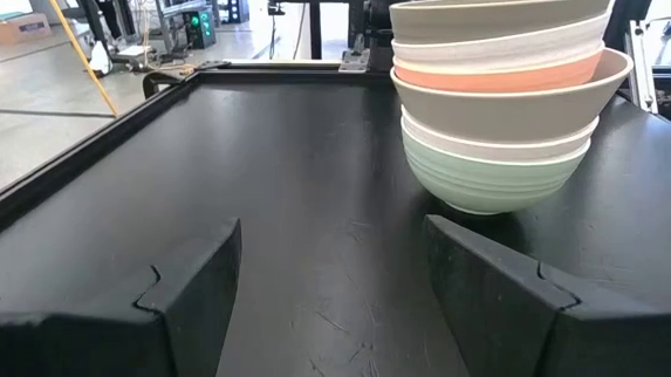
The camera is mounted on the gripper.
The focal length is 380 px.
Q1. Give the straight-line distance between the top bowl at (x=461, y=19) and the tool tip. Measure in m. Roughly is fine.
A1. 0.20 m

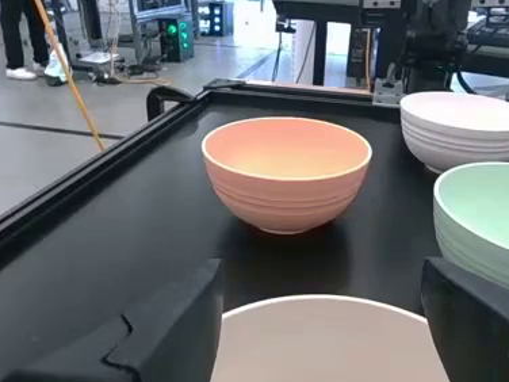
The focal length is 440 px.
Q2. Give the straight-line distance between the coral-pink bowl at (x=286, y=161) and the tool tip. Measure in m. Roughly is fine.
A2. 0.35 m

